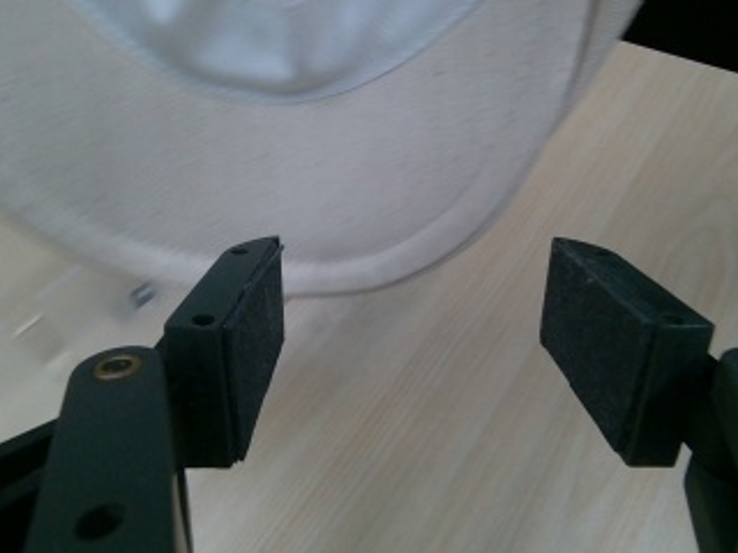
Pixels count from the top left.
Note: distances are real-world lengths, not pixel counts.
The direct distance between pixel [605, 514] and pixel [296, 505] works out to 11.7 centimeters.
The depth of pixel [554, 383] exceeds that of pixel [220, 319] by 13.9 centimeters.
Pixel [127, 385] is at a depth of 6.9 centimeters.
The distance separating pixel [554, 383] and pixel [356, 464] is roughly 9.2 centimeters.
